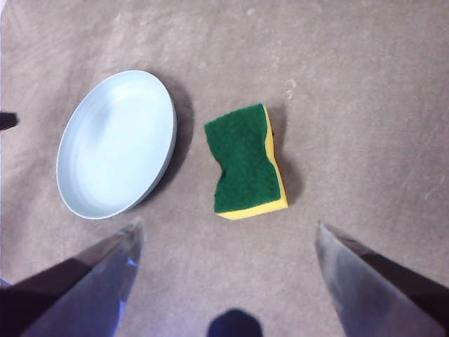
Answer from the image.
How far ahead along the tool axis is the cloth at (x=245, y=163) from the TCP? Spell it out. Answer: sixteen centimetres
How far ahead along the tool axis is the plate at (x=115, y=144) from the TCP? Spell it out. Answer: thirty centimetres
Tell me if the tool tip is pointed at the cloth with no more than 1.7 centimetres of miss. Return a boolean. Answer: false
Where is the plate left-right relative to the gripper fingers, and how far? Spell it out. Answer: left: fifteen centimetres
